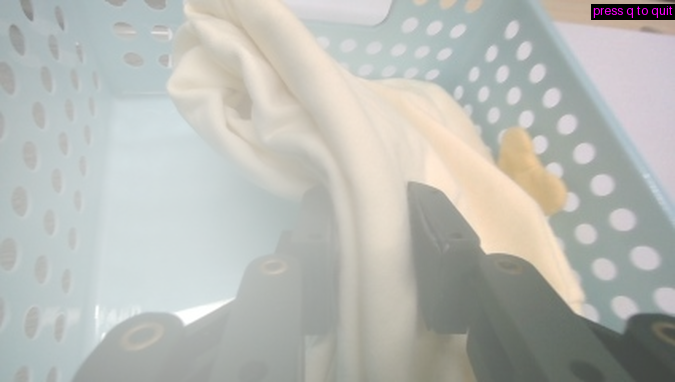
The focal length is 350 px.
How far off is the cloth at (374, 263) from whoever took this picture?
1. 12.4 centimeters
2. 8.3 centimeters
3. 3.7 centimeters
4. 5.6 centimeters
2
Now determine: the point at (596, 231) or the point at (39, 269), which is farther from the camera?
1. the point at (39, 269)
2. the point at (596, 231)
2
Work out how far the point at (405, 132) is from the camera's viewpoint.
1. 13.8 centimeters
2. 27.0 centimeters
1
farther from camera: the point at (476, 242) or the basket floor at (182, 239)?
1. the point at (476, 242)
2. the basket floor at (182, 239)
2
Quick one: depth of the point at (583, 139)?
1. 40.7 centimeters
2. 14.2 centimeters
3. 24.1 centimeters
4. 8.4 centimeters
2
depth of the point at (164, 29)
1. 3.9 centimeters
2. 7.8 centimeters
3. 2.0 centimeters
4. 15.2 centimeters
4
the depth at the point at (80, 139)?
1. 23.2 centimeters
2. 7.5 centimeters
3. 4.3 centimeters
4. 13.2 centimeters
4
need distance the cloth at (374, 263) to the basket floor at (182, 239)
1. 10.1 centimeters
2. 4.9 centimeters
1
